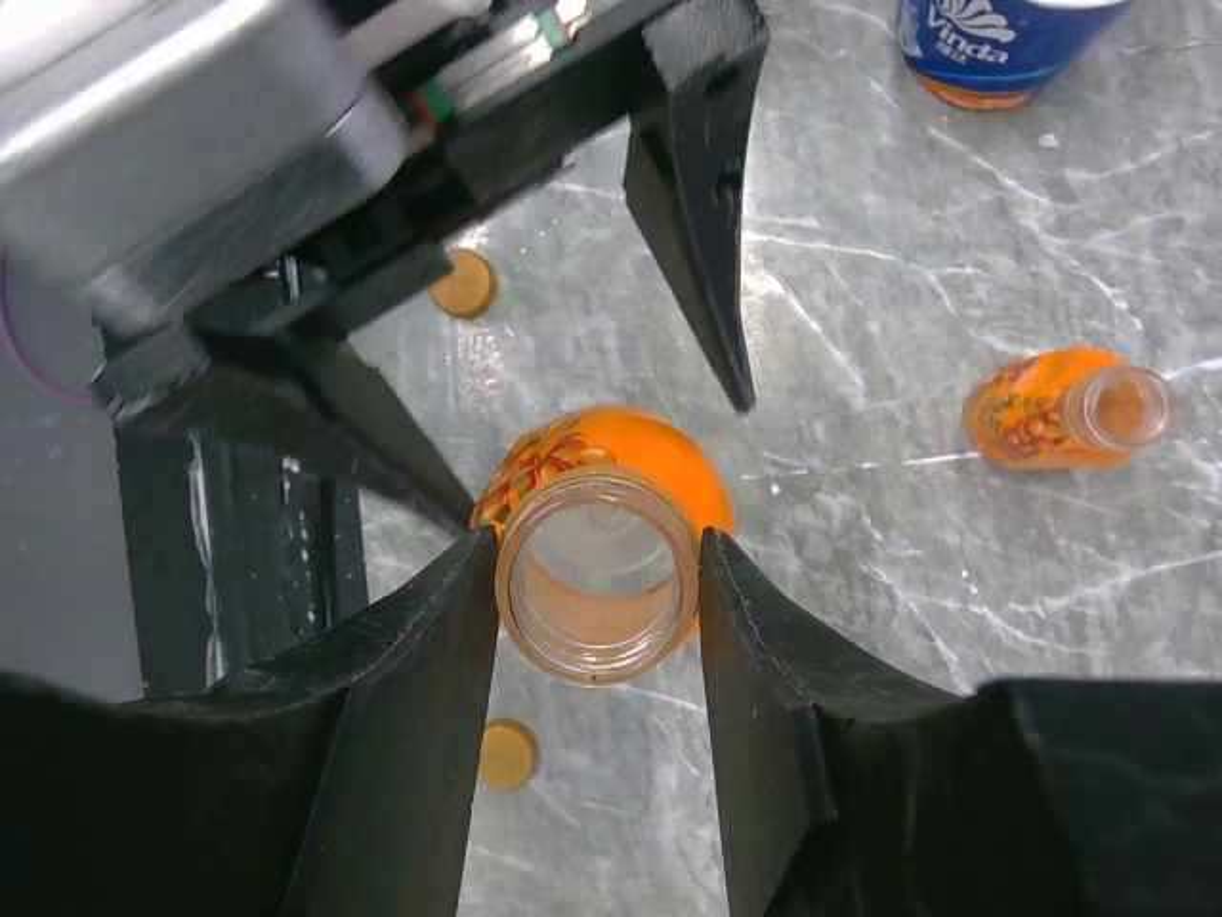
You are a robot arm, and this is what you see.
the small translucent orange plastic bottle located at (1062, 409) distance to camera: 34.7 cm.
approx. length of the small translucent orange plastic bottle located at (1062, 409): 10.8 cm.
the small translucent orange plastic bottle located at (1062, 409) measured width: 5.9 cm.
